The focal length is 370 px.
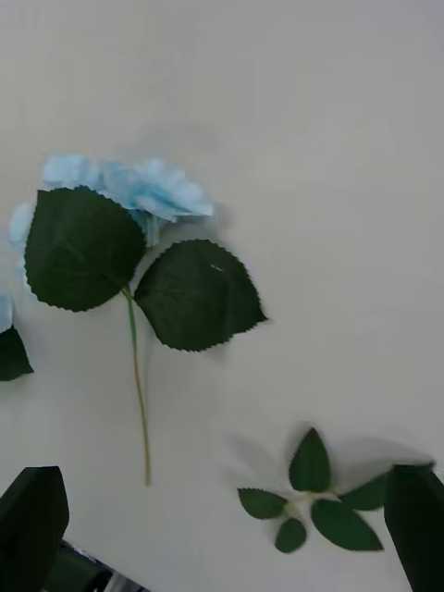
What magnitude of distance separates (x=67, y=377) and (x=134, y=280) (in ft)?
0.470

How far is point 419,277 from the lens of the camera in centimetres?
24.5

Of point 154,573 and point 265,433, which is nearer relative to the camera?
point 265,433

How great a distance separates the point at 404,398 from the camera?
10.26 inches

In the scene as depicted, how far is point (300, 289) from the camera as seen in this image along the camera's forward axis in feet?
0.909

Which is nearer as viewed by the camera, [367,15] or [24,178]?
[367,15]

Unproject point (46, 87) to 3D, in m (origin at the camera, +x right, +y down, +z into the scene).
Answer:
(-0.160, -0.197, 0.338)

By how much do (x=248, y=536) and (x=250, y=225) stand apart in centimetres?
28.0

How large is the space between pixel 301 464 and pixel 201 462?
0.326 ft

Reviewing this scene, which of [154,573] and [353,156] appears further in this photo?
[154,573]

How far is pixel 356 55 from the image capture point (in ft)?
0.779

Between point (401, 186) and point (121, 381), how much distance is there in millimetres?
294

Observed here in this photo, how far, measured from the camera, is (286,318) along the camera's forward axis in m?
0.285

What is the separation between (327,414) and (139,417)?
0.182 m

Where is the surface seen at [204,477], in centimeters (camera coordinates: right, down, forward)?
(-1.2, 17.0, 34.0)

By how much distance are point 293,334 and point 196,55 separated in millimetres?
229

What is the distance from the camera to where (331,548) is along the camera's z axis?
0.302 meters

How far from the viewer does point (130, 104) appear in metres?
0.307

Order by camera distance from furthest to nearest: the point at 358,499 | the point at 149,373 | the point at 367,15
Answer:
the point at 149,373 → the point at 358,499 → the point at 367,15

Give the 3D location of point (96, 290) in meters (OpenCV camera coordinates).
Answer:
(-0.095, -0.005, 0.286)

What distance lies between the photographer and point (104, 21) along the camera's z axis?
30.4 cm

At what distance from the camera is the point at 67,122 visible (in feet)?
1.098

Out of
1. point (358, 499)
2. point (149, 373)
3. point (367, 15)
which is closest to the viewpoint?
point (367, 15)
